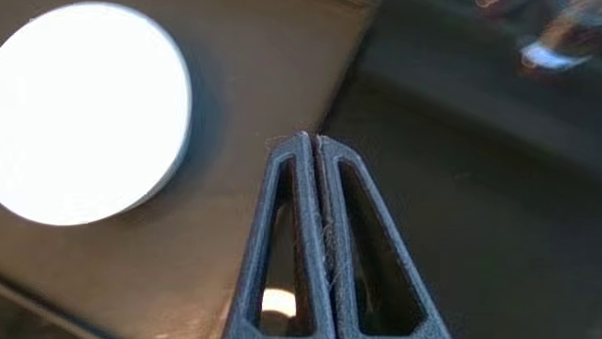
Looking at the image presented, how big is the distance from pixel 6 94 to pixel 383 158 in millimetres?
224

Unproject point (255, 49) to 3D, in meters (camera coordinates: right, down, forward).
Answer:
(-0.030, -0.074, 0.364)

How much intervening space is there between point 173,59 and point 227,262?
0.119 meters

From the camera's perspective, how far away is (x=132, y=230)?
0.343m

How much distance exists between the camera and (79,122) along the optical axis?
332mm

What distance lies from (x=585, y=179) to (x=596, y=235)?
32 millimetres

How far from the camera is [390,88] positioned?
36.0 centimetres

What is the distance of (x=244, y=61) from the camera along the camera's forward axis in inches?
14.27

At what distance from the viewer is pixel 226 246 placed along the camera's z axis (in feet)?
1.104

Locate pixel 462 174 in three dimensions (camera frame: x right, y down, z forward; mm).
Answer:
(91, 3, 343)

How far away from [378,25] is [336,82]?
0.158ft

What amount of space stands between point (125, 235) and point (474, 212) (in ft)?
0.661

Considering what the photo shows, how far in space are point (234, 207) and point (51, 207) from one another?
0.101 m

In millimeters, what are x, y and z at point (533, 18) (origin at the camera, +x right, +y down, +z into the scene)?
(138, -90, 361)

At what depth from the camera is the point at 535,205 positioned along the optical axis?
13.18 inches

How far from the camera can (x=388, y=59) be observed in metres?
0.364

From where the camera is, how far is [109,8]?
336 mm

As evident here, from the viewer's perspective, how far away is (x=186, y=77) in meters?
0.327
